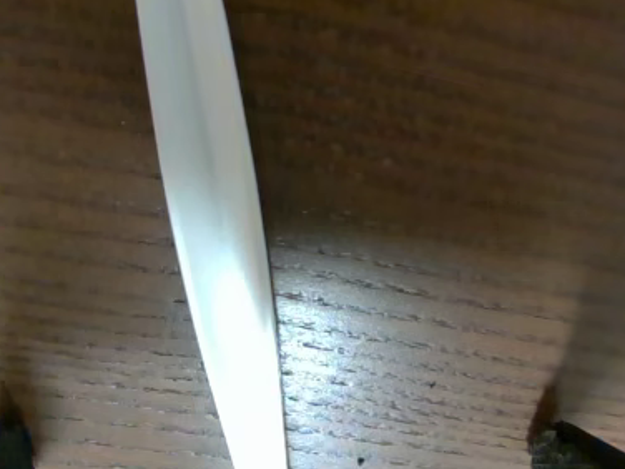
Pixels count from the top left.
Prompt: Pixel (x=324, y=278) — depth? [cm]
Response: roughly 7.8 cm

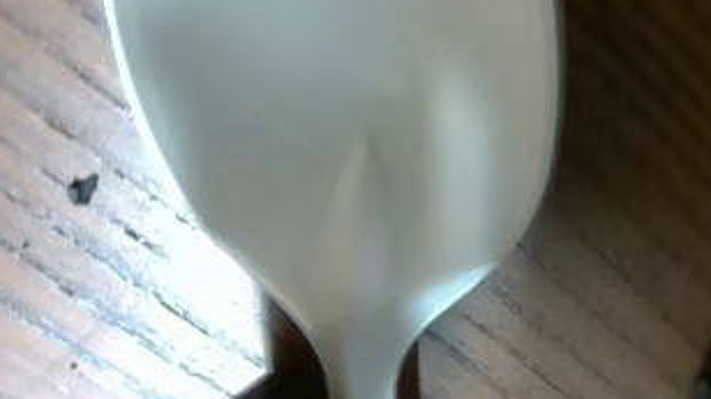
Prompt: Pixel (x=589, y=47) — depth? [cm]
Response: roughly 6.9 cm

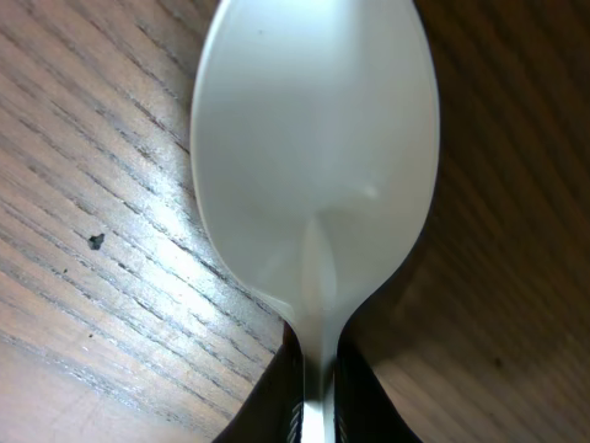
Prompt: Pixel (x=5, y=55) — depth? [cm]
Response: roughly 6.7 cm

